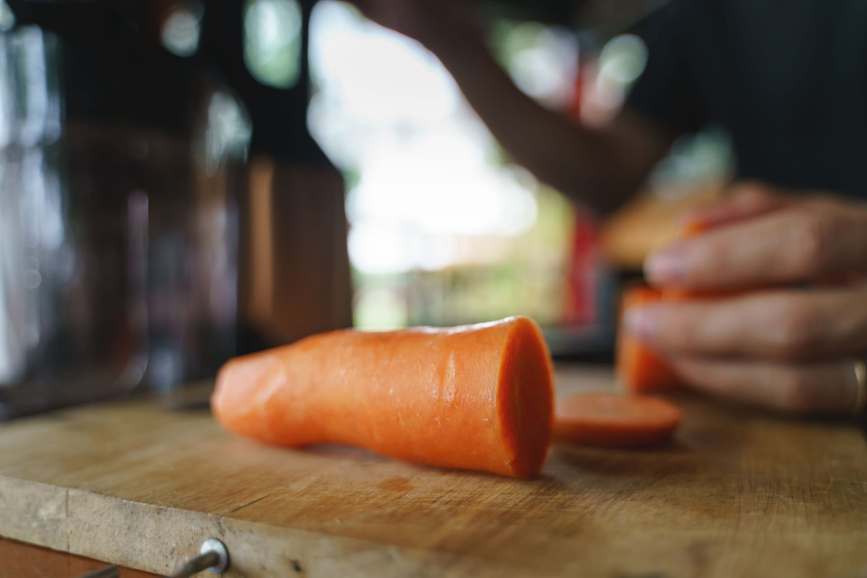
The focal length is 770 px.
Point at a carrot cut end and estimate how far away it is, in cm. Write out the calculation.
Location: (524, 400)
Opposite edges: (524, 477), (526, 319)
Size in the image = sqrt((526 - 524)^2 + (477 - 319)^2) = 158 px
Physical size ≈ 4.7 cm
Distance from the camera = focal length * physical size / size in the image = 770 * 4.7 / 158 = 22.9 cm
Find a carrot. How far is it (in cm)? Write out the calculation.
Location: (403, 395)
Opposite edges: (216, 390), (552, 398)
Size in the image = sqrt((552 - 216)^2 + (398 - 390)^2) = 336 px
Physical size ≈ 10.5 cm
Distance from the camera = focal length * physical size / size in the image = 770 * 10.5 / 336 = 24.1 cm
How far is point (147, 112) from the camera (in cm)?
33.8
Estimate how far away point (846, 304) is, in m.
0.302
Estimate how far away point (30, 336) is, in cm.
31.4
